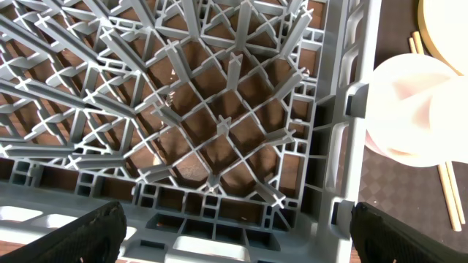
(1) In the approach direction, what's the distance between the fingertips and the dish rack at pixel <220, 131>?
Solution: 15.8cm more.
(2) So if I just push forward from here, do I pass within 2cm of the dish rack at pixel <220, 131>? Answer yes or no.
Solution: no
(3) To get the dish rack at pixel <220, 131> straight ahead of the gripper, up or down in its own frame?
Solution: Move down.
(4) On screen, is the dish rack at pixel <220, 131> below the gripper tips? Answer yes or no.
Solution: No.
